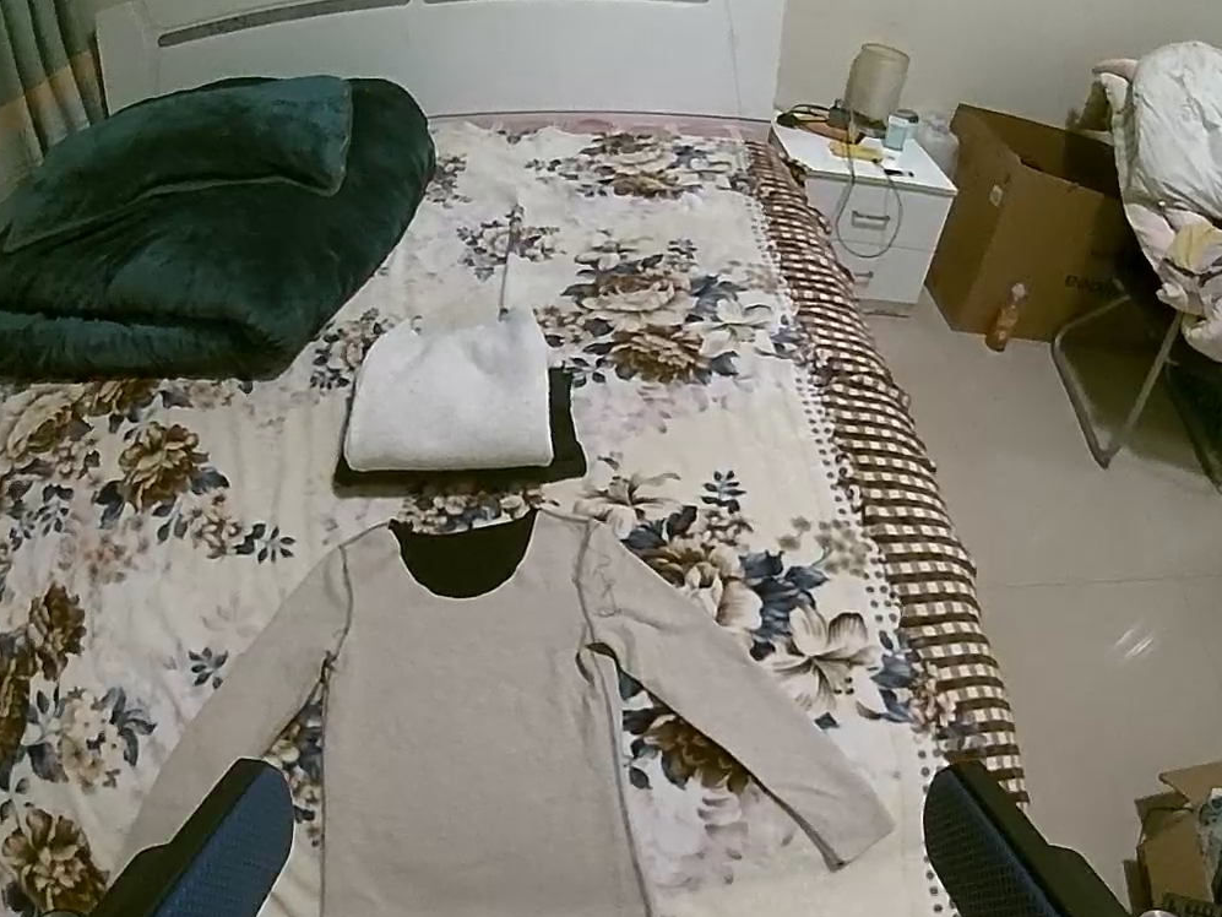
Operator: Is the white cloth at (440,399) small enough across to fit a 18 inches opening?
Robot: Yes.
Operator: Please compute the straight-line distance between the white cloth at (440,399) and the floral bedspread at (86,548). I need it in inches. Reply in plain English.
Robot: Roughly 20.5 inches in a straight line.
